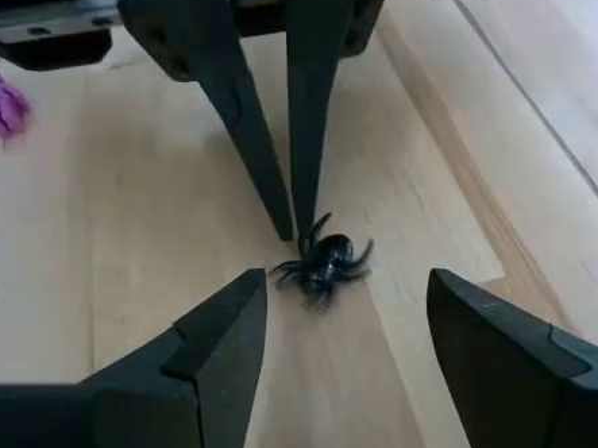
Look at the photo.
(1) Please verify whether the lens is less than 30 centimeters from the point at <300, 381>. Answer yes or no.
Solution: Yes
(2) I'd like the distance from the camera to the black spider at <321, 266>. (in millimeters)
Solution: It's 139 millimeters away.
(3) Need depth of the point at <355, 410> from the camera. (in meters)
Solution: Close to 0.122 meters.
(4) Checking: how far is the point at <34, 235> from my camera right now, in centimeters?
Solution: About 15.9 centimeters from the camera.
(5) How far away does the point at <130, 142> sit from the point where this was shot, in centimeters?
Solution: Roughly 17.8 centimeters.
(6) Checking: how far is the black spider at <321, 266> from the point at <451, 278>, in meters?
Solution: Roughly 0.047 meters in a straight line.
